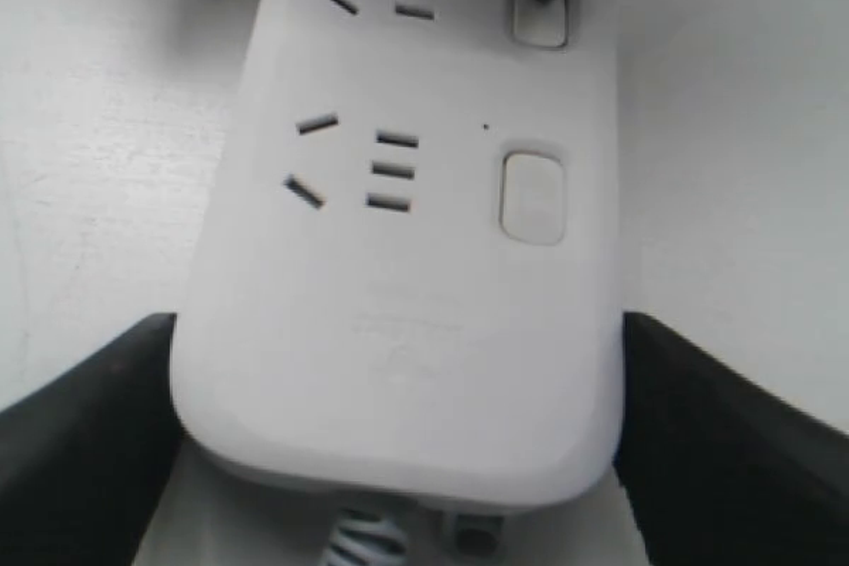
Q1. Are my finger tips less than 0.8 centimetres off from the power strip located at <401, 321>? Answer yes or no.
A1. no

